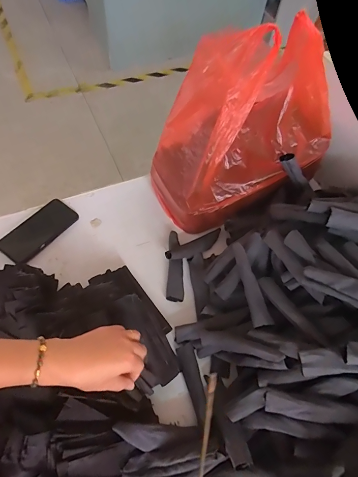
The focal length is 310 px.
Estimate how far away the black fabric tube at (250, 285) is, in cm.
55.6
